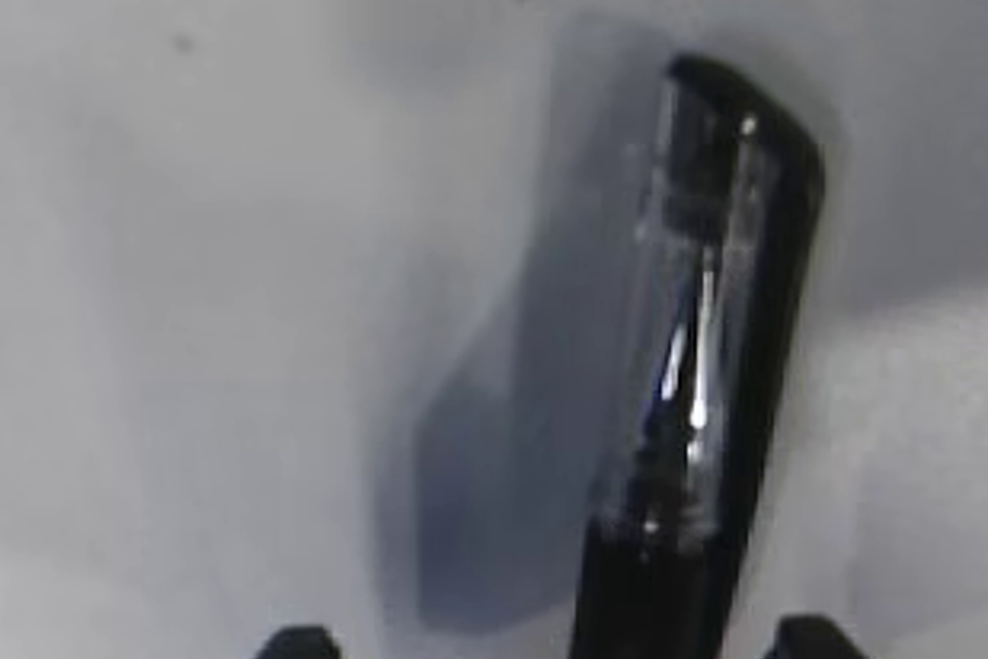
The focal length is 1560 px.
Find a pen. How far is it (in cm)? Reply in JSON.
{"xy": [730, 193], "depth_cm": 11.2}
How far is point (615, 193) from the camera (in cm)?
12.0
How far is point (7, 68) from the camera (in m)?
0.118
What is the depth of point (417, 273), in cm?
12.3
